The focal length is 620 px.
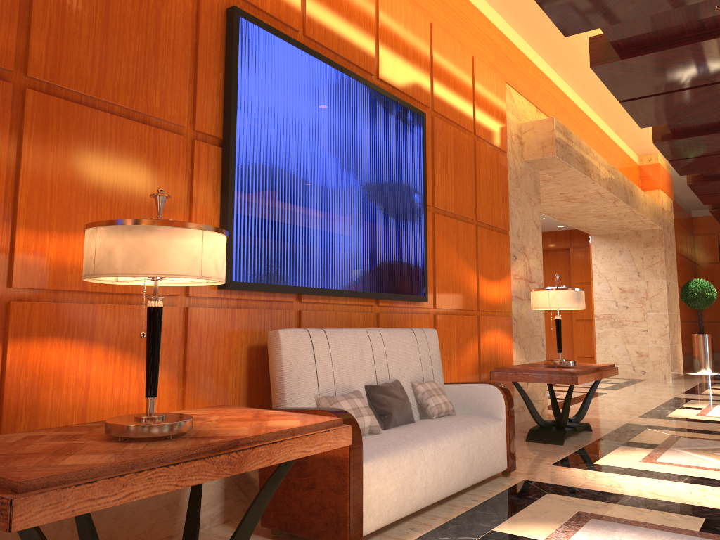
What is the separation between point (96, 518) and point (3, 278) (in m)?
1.03

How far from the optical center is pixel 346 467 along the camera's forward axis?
2.60 metres

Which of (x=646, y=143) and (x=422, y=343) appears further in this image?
(x=646, y=143)

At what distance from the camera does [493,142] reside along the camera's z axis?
19.7 feet

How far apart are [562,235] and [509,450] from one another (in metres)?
10.7

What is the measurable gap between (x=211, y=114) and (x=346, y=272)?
1274mm

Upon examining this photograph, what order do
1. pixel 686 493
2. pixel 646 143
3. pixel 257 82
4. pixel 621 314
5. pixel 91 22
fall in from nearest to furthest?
pixel 91 22, pixel 257 82, pixel 686 493, pixel 646 143, pixel 621 314

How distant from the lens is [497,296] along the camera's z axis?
5.83m

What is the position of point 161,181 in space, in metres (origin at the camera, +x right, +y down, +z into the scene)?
(-0.90, -0.29, 2.81)

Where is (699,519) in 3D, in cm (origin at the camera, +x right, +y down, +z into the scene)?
(170, 137, 311)

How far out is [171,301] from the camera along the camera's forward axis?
2839 mm

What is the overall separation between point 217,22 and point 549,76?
5.62 metres

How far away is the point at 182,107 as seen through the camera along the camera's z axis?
2.94 metres

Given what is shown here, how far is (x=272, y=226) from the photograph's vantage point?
10.9ft

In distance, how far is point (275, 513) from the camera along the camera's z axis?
279 centimetres

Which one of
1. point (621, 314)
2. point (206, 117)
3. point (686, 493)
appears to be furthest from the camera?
point (621, 314)

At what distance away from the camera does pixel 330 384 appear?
10.5ft

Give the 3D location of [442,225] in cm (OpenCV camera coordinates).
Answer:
(67, -16, 502)

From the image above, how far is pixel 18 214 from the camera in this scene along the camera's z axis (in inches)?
90.0

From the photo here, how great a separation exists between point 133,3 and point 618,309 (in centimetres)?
1109

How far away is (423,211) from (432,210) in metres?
0.29

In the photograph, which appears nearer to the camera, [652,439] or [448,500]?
[448,500]

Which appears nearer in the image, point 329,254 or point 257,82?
point 257,82
